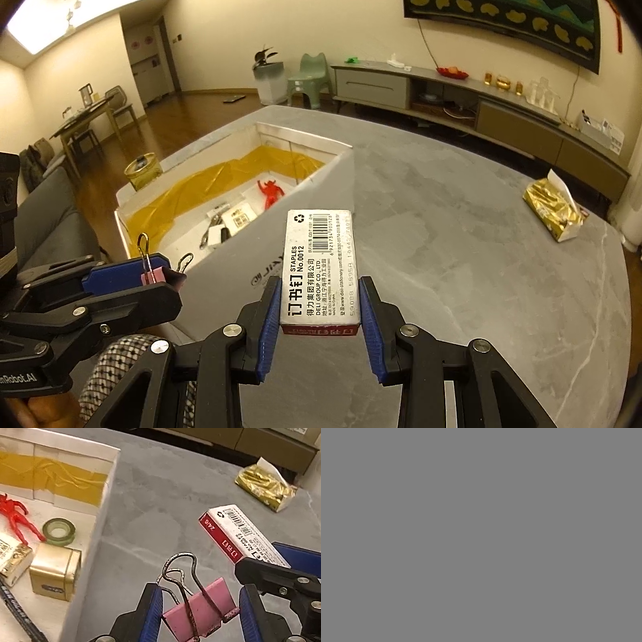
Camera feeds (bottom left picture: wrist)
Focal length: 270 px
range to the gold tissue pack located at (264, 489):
25.5 in
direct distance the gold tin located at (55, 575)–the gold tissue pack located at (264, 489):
20.5 in
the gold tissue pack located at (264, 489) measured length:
5.5 in
